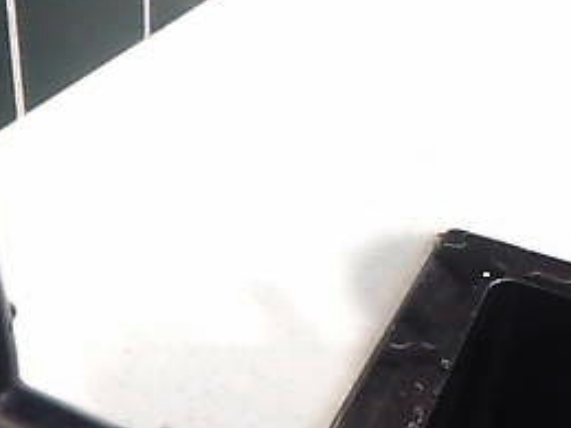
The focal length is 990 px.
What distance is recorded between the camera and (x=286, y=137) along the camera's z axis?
0.439m

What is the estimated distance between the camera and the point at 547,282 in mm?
357

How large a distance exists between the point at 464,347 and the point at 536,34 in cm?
29.6

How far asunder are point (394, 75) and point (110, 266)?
0.209 metres

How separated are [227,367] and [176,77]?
0.434 feet

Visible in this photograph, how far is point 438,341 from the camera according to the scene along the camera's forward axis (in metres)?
0.322

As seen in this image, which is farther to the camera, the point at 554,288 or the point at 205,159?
the point at 205,159

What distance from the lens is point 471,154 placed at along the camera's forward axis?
441 mm

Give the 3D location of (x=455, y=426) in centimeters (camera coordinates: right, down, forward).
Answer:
(6.0, 7.5, 34.5)

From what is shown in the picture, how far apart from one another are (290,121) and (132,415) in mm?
194

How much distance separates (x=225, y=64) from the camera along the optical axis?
1.401 feet

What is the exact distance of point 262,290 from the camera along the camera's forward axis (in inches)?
13.61

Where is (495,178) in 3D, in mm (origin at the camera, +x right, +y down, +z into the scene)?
(90, -15, 424)

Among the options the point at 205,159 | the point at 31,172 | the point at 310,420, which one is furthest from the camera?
the point at 205,159

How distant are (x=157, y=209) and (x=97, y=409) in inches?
4.28

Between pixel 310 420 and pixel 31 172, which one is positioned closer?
pixel 310 420

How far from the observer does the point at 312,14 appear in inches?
19.77

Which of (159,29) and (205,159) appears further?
(205,159)

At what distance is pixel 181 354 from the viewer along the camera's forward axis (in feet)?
1.032

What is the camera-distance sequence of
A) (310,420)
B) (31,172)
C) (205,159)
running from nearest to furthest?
(310,420) < (31,172) < (205,159)

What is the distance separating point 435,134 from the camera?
1.486 ft

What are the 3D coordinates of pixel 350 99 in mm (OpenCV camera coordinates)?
(31, -54, 475)

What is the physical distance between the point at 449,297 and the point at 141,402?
0.114 meters
